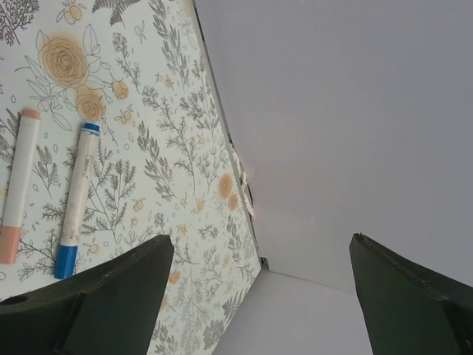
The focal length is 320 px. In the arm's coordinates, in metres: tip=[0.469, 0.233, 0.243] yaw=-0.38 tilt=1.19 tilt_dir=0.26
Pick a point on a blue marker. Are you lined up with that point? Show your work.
Blue marker: at (86, 152)
Going straight down, the gripper lands at: (6, 187)
Gap right in the picture ≈ 0.063 m
Gap up in the picture ≈ 0.020 m
Picture right, in the arm's axes = (cos(yaw), sin(yaw)) = (cos(-0.38), sin(-0.38)) = (0.929, -0.371)
Picture up, in the arm's axes = (-sin(yaw), cos(yaw)) = (0.371, 0.929)
Move = gap right × picture right + gap up × picture up = 0.063 × (0.929, -0.371) + 0.020 × (0.371, 0.929) = (0.066, -0.005) m
Target = tip + move = (0.469, 0.233) + (0.066, -0.005) = (0.535, 0.228) m
Distance to move = √(0.066² + (-0.005)²) = 0.066 m
Lined up (within 0.02 m)? 0.066 ≥ 0.02, so no
